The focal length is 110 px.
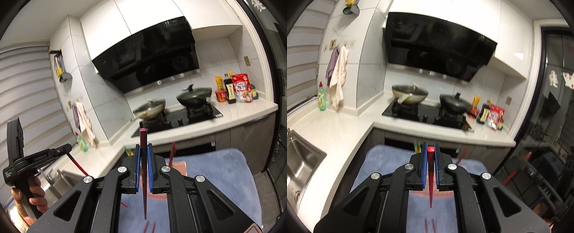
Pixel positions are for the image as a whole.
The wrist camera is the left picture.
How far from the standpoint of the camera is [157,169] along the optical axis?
0.270 feet

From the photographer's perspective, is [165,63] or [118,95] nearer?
[165,63]

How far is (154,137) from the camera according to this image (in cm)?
78.8

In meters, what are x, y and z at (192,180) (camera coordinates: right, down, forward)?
(0.036, 0.046, 0.069)

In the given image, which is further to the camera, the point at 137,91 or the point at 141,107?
the point at 137,91

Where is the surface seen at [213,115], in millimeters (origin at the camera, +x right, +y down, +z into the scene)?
(509, -37, 711)

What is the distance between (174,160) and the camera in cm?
56.5

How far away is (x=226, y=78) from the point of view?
2.330 ft

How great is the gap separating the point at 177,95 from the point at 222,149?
2.433 feet

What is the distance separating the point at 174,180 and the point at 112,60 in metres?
1.007

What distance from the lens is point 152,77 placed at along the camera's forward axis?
3.490 feet

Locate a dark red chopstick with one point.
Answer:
[144, 172]

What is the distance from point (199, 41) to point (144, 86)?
0.822m

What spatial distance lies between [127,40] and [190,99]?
0.674 m

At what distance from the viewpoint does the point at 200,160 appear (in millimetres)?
481

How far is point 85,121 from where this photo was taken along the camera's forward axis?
877mm

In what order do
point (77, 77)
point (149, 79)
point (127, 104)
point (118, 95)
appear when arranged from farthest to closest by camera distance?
point (127, 104)
point (118, 95)
point (149, 79)
point (77, 77)

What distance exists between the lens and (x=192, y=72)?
3.172ft
